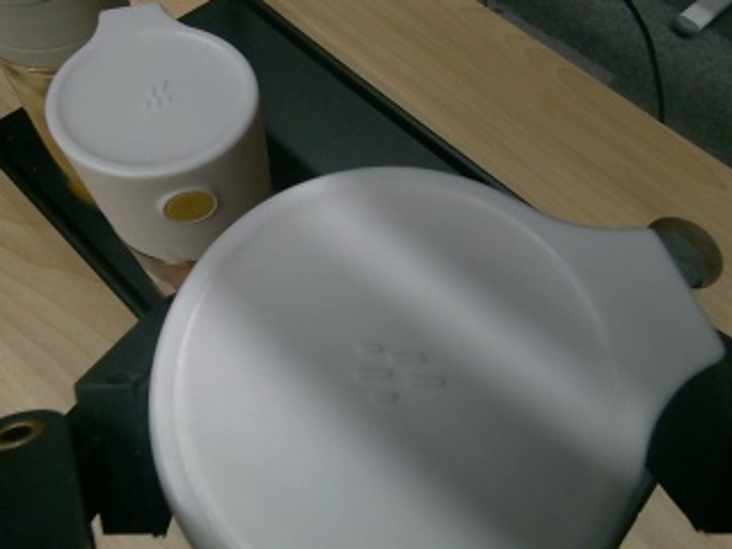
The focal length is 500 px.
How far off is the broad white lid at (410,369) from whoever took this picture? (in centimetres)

6.8cm.

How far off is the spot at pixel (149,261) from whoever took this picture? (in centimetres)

17.7cm.

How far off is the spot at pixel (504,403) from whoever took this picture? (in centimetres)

6.6cm.

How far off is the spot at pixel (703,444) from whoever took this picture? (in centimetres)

7.0cm.

